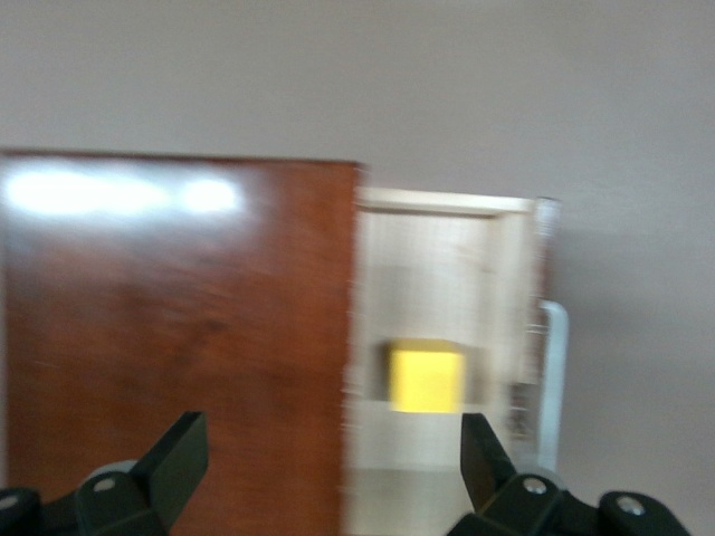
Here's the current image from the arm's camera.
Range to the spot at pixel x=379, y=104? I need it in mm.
Around 499 mm.
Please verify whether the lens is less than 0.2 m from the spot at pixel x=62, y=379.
No.
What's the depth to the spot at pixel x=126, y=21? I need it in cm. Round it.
The camera is 50 cm from the spot at pixel x=126, y=21.
